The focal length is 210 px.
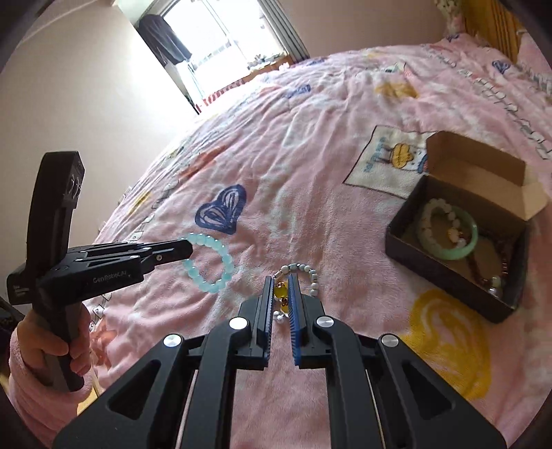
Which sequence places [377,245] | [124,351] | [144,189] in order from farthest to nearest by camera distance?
[144,189] > [124,351] > [377,245]

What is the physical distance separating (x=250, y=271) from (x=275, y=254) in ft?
0.129

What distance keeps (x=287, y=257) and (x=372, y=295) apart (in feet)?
0.378

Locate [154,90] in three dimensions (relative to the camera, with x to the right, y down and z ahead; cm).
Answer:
(-123.3, -136.9, 152.0)

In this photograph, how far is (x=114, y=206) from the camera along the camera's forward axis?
1445 mm

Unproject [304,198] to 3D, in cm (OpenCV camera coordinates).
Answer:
(3.7, -4.2, 29.4)

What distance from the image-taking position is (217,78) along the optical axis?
2377 mm

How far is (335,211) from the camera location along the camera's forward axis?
255mm

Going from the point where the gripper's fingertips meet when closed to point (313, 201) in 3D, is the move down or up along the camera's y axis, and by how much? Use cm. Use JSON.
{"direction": "up", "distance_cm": 7.3}

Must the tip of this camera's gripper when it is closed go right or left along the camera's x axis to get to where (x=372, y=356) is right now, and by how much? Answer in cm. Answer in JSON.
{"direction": "right", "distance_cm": 3.2}

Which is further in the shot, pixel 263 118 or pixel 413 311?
pixel 263 118

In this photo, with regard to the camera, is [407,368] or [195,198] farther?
[195,198]

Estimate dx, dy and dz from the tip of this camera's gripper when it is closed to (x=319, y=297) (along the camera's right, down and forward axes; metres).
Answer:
(0.042, 0.036, 0.084)

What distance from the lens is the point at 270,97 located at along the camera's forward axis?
70.8cm

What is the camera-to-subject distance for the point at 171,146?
0.933 metres

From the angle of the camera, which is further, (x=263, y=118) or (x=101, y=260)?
(x=263, y=118)

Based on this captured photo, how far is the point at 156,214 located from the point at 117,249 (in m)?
0.387

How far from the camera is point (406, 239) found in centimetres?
19.3

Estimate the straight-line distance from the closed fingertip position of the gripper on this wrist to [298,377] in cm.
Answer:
11.1

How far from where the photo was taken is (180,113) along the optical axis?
1.829m

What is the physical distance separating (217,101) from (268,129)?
0.938 m

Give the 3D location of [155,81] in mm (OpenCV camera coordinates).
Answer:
(-1245, -1484, 1495)

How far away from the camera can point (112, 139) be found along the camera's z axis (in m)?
1.310

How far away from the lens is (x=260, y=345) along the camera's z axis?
73mm

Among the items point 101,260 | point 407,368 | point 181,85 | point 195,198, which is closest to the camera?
point 407,368

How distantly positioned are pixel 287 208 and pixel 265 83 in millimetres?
1058

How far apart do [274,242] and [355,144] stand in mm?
216
